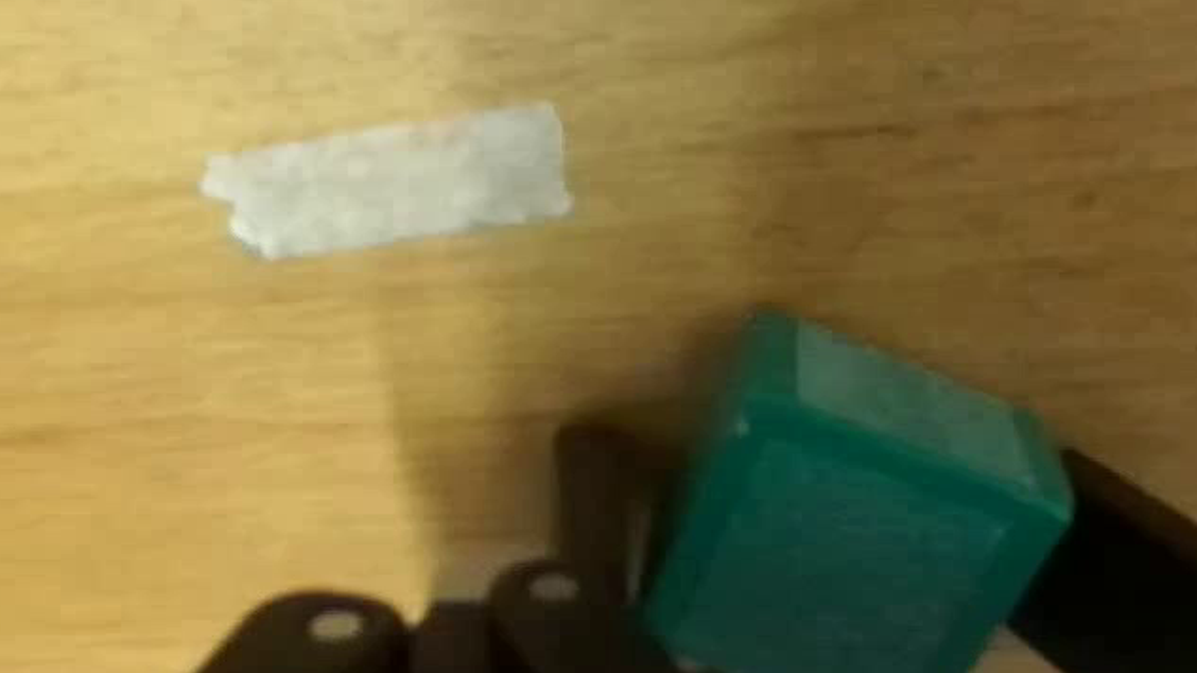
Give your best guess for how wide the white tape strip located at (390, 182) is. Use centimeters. Just about 1.3 centimeters.
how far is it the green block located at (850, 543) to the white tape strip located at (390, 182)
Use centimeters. Just about 6.3 centimeters.
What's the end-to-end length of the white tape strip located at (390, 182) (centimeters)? Probably 4.0 centimeters.
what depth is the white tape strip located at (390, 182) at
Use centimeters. The white tape strip located at (390, 182) sits about 15.3 centimeters away.
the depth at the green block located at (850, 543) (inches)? It's roughly 5.3 inches from the lens.
